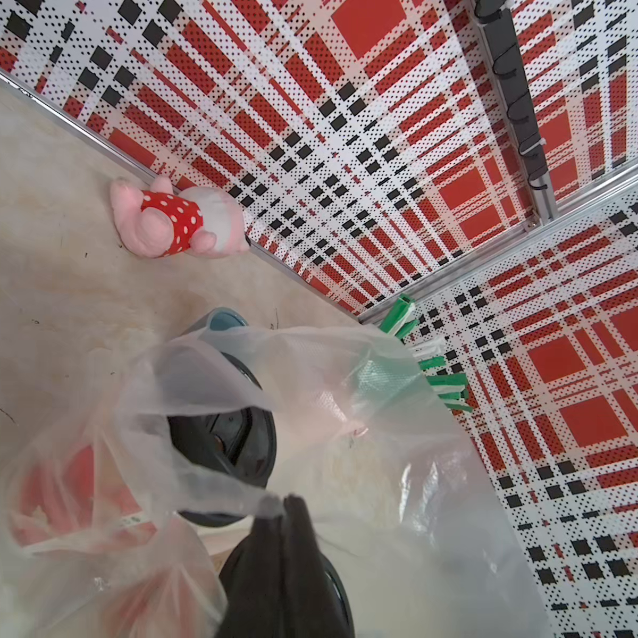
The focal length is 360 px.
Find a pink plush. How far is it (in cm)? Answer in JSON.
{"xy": [165, 222], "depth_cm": 38.1}
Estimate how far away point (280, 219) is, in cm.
70.3
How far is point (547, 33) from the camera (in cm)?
47.5
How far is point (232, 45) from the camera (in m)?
0.45
